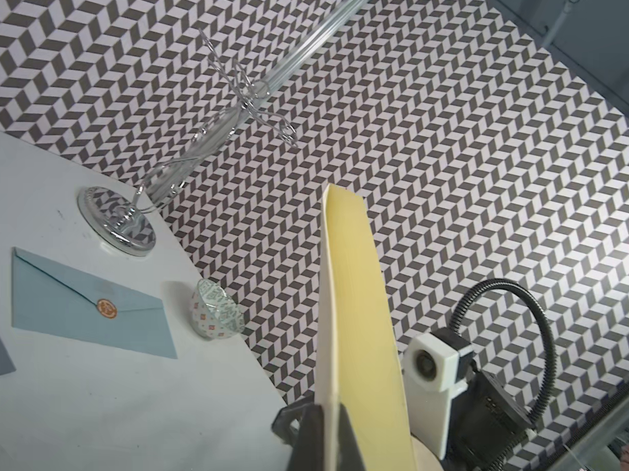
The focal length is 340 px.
If arms enter from the left and right edges of the photo and the nearer arm always does the grasp, should the right arm take the round orange seal seen at (x=106, y=306)?
Answer: no
Which side should I shove the envelope seen at (x=72, y=304) from, right or left, so it slides out of the frame across the more distant side edge?
Answer: left
